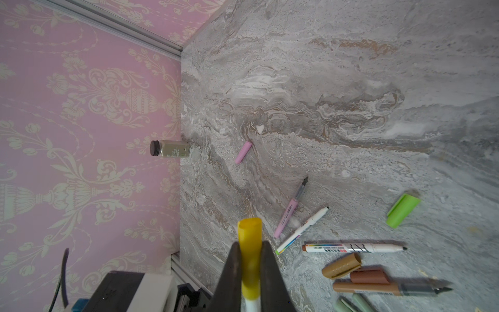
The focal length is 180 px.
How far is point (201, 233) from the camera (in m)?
0.508
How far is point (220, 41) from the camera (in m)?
0.470
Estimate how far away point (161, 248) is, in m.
0.632
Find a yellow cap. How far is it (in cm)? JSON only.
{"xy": [248, 225], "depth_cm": 8.5}
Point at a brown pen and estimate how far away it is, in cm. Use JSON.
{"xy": [394, 288], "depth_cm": 19.7}
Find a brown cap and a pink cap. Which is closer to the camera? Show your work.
Brown cap: at (345, 264), depth ≈ 23.2 cm
Pink cap: at (247, 146), depth ≈ 37.2 cm
Compare the depths: 23.2 < 37.2
Answer: brown cap
